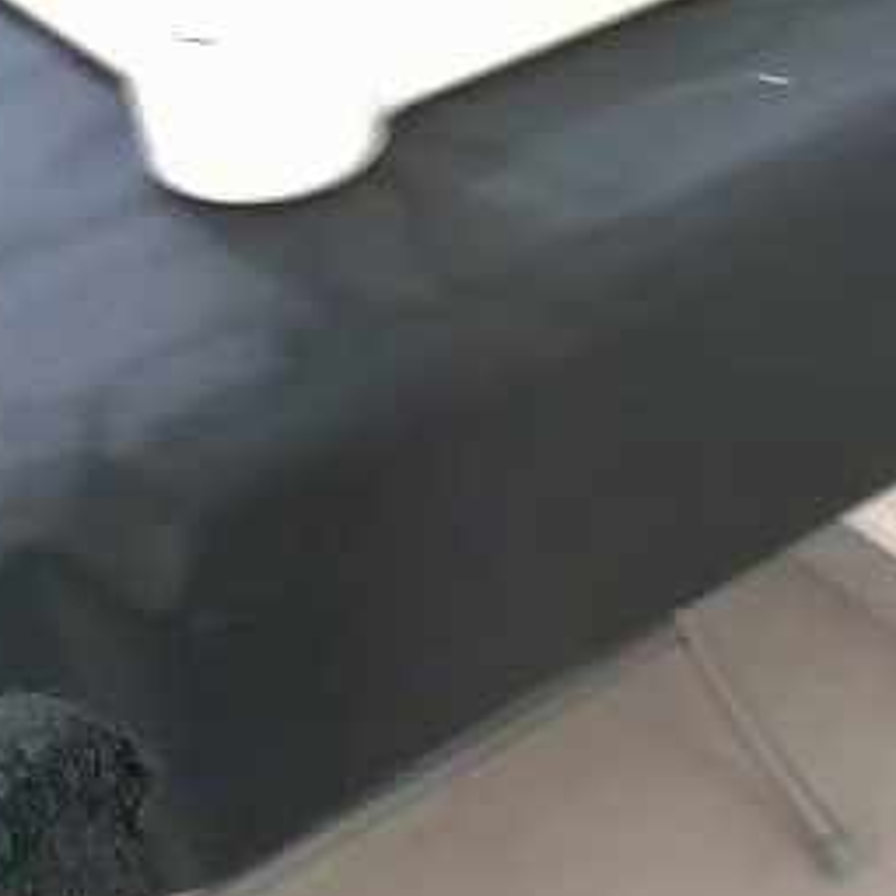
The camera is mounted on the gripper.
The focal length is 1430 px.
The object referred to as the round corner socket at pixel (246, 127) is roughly 6 cm long.
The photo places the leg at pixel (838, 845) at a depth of 102 cm.
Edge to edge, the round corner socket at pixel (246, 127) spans 3 cm.
